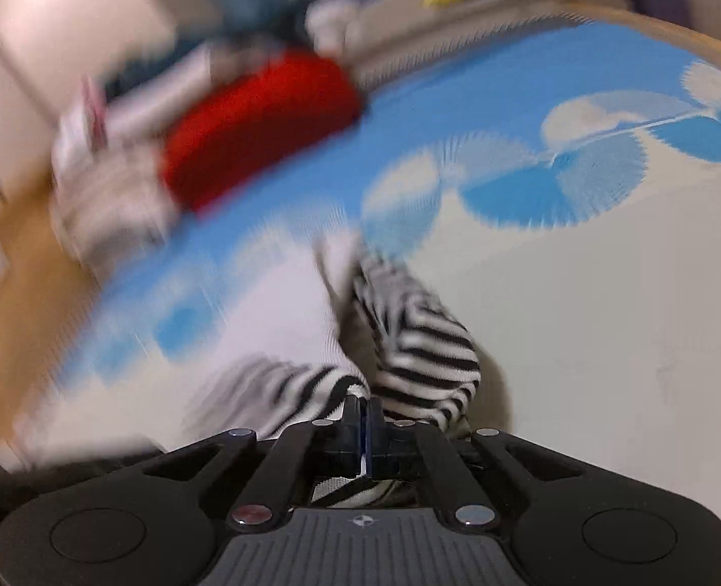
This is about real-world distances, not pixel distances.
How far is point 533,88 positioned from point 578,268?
495mm

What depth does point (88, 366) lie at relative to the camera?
2.709ft

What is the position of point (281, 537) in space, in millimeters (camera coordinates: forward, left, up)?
(49, 13, -38)

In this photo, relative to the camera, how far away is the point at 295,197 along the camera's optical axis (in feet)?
2.518

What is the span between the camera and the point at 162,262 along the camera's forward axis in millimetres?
1000

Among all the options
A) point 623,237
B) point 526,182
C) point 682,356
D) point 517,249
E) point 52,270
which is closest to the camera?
point 682,356

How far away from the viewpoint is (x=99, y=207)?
1.024 m

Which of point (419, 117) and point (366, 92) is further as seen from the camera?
point (366, 92)

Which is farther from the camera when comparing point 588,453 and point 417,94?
point 417,94

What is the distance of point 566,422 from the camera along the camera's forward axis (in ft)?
0.750

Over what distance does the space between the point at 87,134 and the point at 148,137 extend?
251 mm

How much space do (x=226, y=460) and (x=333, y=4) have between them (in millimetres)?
1503

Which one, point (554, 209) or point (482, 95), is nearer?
point (554, 209)

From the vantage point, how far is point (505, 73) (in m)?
0.710

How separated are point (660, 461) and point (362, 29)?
1465 millimetres

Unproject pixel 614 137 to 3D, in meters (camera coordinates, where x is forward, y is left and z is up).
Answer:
(0.397, -0.344, 0.219)

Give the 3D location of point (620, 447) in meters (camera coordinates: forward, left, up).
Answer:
(0.194, -0.177, -0.101)

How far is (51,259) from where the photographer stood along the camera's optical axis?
107.8cm

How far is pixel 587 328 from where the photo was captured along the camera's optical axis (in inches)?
10.51

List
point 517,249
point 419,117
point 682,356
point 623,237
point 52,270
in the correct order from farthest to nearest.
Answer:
1. point 52,270
2. point 419,117
3. point 517,249
4. point 623,237
5. point 682,356

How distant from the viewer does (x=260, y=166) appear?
946mm

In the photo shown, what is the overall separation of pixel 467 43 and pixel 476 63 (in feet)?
0.990

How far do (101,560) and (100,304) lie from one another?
1.427 meters
